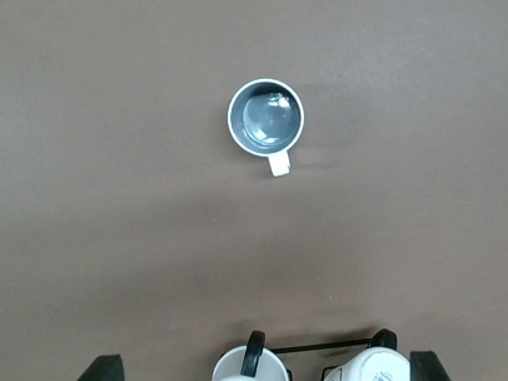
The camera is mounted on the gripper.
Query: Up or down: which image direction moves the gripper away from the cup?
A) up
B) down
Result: B)
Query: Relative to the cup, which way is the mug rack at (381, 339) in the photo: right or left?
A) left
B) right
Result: B)
